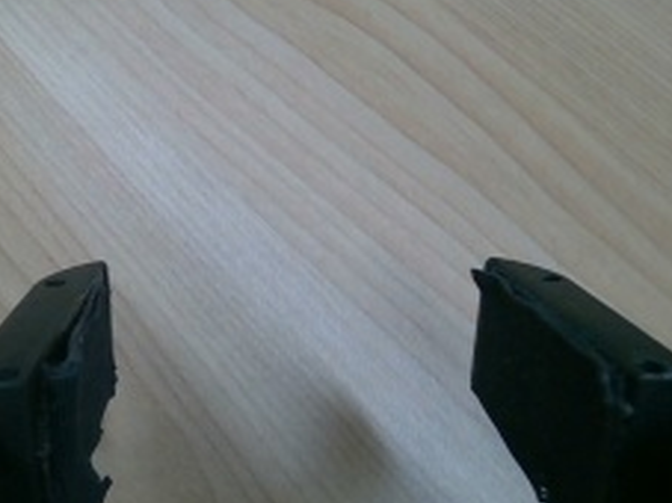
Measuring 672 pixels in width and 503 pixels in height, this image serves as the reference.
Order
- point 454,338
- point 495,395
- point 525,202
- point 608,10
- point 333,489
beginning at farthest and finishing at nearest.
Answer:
point 608,10, point 525,202, point 454,338, point 333,489, point 495,395

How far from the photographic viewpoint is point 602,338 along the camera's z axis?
7.8cm

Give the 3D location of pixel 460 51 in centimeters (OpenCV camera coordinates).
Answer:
(3.2, -5.3, 17.9)

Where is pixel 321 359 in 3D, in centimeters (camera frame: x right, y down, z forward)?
(-0.3, 2.2, 12.9)

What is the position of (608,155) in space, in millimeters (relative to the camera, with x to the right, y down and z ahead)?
(69, -25, 177)

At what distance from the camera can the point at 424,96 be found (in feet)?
0.551

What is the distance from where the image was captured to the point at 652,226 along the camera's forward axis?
0.559ft

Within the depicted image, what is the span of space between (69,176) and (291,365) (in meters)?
0.061

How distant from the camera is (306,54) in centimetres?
16.3

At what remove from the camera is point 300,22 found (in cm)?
16.7

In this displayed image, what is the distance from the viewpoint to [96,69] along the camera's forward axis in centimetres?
14.3

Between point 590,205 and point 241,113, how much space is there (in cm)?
8.8

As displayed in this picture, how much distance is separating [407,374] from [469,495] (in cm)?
2.5

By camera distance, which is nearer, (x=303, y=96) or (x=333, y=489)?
(x=333, y=489)

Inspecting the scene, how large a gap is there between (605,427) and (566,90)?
131 millimetres

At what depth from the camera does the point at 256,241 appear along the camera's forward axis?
136 mm

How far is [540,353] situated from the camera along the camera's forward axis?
0.085 m

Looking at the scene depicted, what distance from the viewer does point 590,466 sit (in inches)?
2.98

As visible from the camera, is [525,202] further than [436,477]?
Yes

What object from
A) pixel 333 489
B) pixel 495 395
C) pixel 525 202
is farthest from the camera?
pixel 525 202

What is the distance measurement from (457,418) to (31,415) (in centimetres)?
9.1

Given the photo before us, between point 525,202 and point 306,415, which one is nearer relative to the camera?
point 306,415

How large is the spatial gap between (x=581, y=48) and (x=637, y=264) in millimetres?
67
